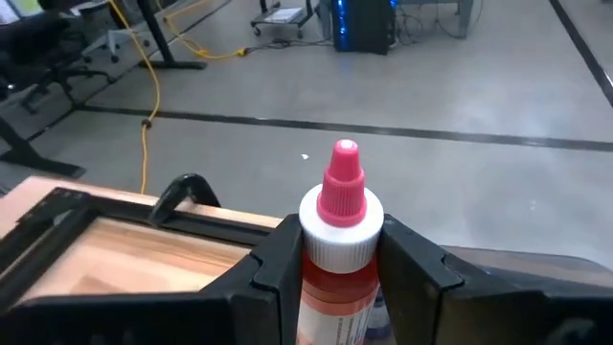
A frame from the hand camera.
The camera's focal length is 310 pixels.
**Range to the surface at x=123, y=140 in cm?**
about 200cm

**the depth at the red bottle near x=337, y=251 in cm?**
about 9cm

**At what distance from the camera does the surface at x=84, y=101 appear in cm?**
about 249cm

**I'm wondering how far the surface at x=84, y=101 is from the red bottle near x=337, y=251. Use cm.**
about 309cm

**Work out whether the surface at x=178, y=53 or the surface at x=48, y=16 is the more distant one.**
the surface at x=178, y=53

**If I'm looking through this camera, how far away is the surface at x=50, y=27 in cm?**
about 258cm

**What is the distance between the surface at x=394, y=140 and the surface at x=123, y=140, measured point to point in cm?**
about 172cm

